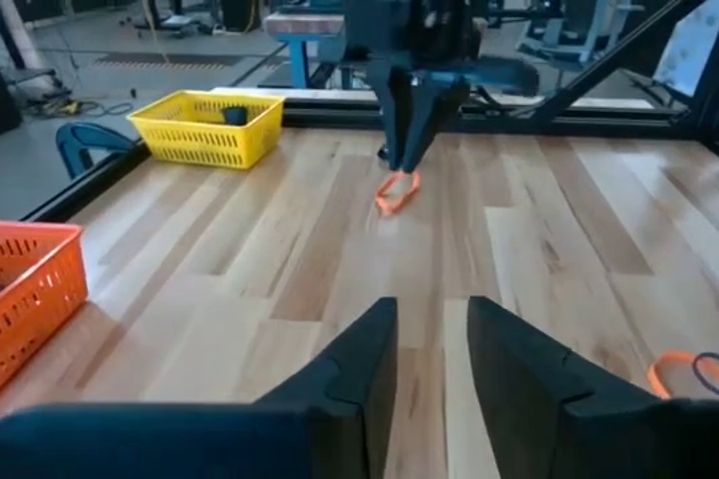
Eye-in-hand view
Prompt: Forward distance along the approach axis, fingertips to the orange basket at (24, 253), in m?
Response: around 0.194 metres

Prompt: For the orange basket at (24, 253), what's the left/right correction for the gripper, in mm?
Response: 284 millimetres to the left

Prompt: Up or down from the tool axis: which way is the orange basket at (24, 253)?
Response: down

